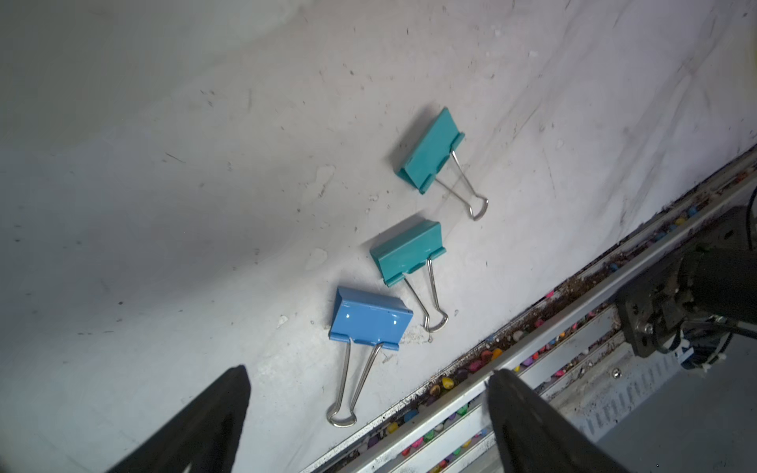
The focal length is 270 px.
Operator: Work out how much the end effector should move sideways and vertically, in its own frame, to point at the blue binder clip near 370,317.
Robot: left 0.2 centimeters and down 3.9 centimeters
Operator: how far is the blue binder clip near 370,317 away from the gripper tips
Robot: 8.1 centimeters
